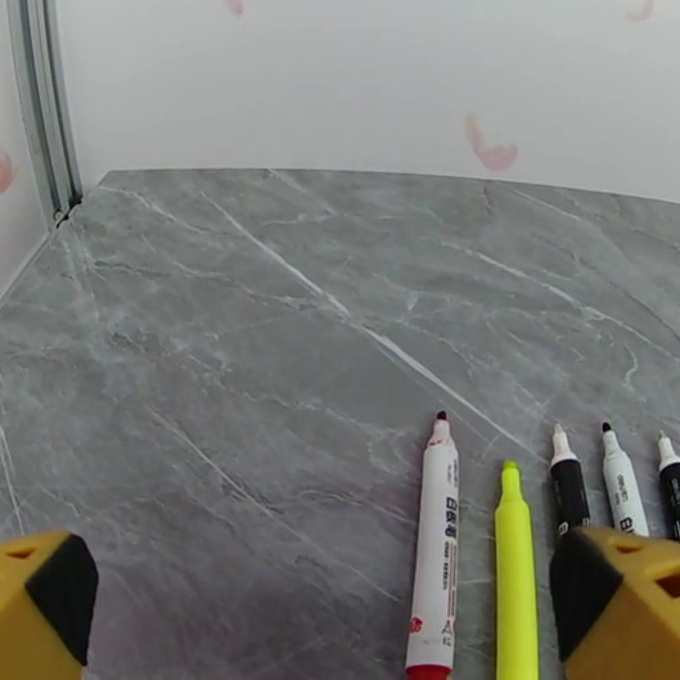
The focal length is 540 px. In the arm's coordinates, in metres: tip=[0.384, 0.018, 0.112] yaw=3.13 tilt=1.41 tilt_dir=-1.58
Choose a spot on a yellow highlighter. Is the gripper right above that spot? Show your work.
Yellow highlighter: at (516, 567)
Where the gripper would land: below the picture
Offset right in the picture ~ 0.071 m
Offset up in the picture ~ 0.039 m
Picture right, in the arm's axes = (cos(yaw), sin(yaw)) = (cos(3.13), sin(3.13)) = (-1.000, 0.012)
Picture up, in the arm's axes = (-sin(yaw), cos(yaw)) = (-0.012, -1.000)
Move = offset right * picture right + offset up * picture up = 0.071 * (-1.000, 0.012) + 0.039 * (-0.012, -1.000) = (-0.071, -0.038) m
Goal = tip + move = (0.384, 0.018) + (-0.071, -0.038) = (0.313, -0.020) m
Length of the move = sqrt((-0.071)**2 + (-0.038)**2) = 0.081 m
Lined up (within 0.02 m)? 0.081 >= 0.02, so no
